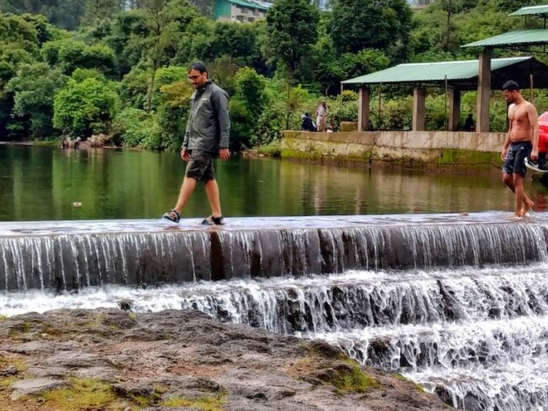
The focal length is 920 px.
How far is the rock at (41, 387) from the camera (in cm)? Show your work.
Edge pixels: (11, 390), (65, 380)
Real size ~ 30.4 cm
Size in pixels = sqrt((65 - 11)**2 + (390 - 380)**2) = 55 px
Depth = focal length * real size / size in pixels = 920 * 30.4 / 55 = 508.5 cm
